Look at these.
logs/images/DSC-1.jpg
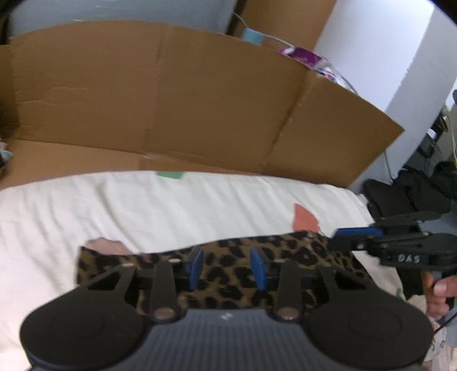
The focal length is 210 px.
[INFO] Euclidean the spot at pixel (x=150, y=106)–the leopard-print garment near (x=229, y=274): 25 cm
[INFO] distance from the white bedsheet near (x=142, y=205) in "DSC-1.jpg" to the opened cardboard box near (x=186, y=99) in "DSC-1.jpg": 16 cm
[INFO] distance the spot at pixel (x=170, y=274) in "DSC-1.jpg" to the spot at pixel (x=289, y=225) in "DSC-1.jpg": 24 cm
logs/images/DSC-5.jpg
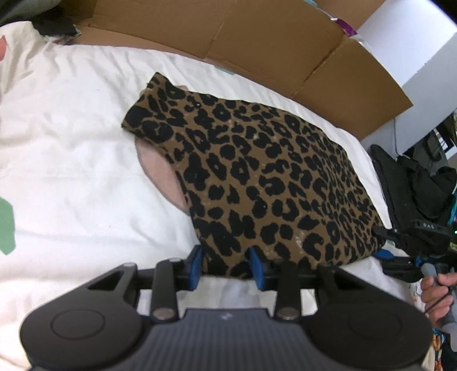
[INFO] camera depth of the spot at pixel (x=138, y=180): 16 cm
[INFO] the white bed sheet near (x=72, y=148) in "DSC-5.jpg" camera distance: 14 cm
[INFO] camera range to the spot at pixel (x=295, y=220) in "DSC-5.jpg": 18 cm
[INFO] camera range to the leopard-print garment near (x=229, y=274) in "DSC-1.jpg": 18 cm
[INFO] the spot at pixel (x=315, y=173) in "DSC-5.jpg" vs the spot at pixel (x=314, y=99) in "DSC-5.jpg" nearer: the spot at pixel (x=315, y=173) in "DSC-5.jpg"
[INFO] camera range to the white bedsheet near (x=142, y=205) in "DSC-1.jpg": 24 cm
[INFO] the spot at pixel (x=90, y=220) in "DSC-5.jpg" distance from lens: 12 cm
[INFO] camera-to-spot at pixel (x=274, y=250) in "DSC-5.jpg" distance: 16 cm
